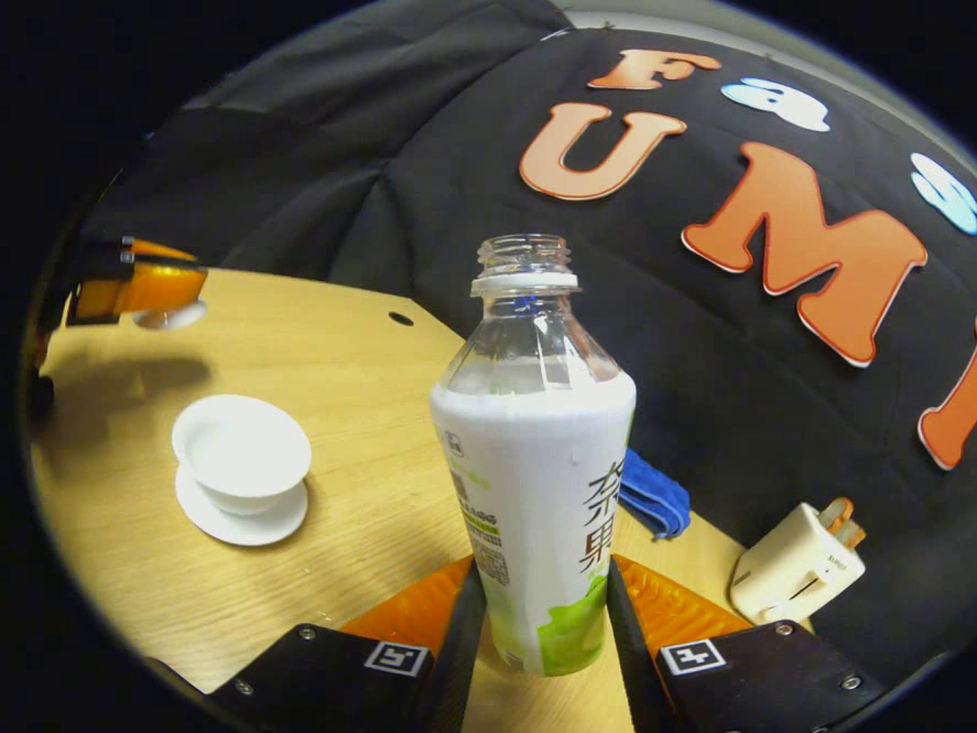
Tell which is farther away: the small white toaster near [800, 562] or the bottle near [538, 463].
The small white toaster

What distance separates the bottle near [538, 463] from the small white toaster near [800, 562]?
41.6 cm

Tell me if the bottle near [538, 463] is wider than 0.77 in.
Yes

